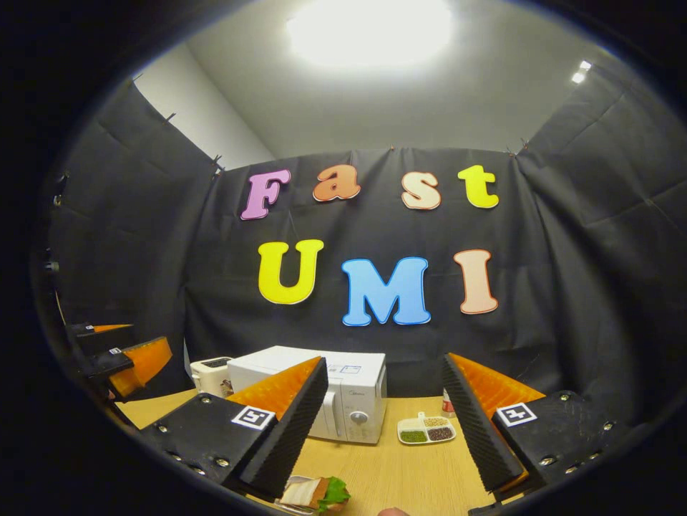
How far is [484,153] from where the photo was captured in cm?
97.5

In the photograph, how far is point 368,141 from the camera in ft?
7.378

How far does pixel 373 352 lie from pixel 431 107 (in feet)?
7.819

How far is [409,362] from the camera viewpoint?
30.13 inches

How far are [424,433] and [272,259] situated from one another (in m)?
0.969

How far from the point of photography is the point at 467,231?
873 mm

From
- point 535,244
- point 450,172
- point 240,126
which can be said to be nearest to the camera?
point 535,244

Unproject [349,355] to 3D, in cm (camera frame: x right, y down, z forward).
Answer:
(1.1, 38.0, 72.8)

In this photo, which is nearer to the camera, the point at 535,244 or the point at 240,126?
the point at 535,244

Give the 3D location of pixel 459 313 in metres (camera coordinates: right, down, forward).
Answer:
(0.446, 0.247, 0.780)

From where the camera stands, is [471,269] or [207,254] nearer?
[471,269]

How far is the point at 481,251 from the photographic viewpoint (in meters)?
0.830

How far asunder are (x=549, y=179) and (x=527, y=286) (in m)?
0.584

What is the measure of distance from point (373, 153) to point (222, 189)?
92.1 cm

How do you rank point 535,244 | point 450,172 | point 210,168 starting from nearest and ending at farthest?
point 535,244 < point 450,172 < point 210,168

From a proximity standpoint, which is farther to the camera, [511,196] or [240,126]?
[240,126]

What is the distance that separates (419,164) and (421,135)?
1.441 meters

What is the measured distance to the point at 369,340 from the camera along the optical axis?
83.2cm

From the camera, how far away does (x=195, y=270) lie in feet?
3.393

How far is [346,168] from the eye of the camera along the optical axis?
1109mm

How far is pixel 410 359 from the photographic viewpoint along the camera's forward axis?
77.0 cm

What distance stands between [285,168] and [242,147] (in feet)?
4.457

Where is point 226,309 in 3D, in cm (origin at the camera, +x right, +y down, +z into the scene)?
(-57.1, 27.2, 97.3)
